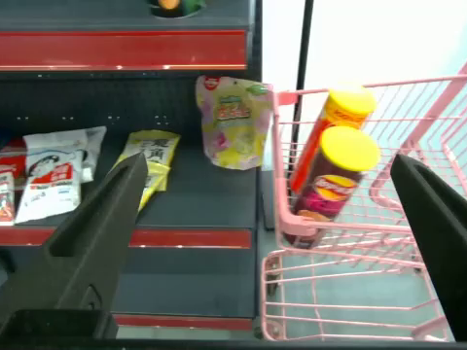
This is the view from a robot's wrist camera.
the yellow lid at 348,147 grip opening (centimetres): 6.7
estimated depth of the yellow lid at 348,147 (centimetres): 37.2
